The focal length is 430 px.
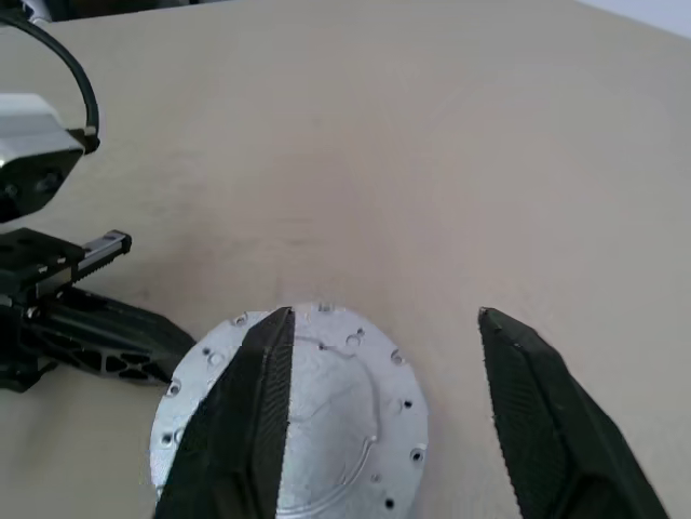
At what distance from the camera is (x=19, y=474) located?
0.166m

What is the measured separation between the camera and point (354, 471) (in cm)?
12.8

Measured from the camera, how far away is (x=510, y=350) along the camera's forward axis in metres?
0.082

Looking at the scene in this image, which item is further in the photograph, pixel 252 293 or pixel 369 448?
pixel 252 293

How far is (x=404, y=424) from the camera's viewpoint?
137mm

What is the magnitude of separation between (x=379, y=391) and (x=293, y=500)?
0.138ft

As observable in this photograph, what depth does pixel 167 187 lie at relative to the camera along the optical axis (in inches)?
11.47

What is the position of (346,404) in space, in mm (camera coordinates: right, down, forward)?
(3, 48, 139)

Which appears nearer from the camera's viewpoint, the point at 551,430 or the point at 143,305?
the point at 551,430

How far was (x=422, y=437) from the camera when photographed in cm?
13.5

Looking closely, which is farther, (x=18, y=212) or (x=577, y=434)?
(x=18, y=212)

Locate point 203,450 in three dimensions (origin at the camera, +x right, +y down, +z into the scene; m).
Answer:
(-0.020, 0.028, 0.062)

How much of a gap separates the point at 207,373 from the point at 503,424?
99 mm

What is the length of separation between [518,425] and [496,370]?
14 mm

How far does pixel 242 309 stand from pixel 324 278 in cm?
4.7

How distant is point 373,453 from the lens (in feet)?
0.431

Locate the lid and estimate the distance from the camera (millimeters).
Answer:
[325,411], 138 millimeters

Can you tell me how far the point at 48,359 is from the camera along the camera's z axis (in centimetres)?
17.9
